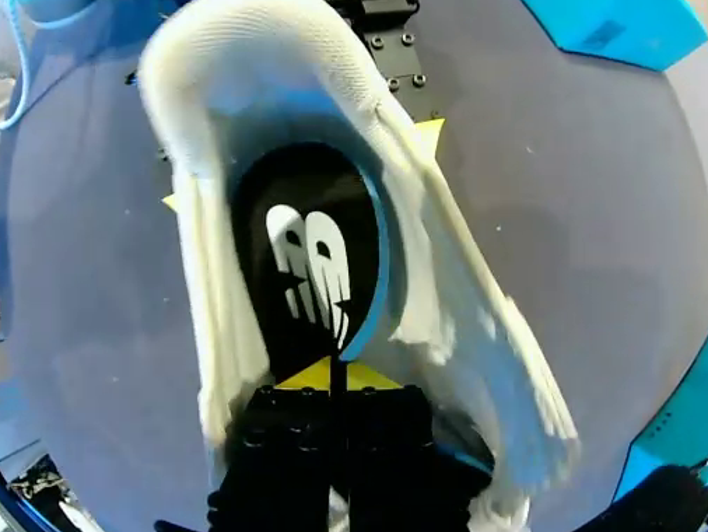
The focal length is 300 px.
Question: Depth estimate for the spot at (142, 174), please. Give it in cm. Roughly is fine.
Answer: 15 cm

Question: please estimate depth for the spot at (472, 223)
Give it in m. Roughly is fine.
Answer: 0.16 m

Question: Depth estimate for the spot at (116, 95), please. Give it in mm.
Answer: 146 mm

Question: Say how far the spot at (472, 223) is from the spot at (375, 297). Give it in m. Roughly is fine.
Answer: 0.08 m

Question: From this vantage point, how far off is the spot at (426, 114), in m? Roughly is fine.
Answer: 0.10 m

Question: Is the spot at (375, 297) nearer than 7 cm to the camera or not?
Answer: no

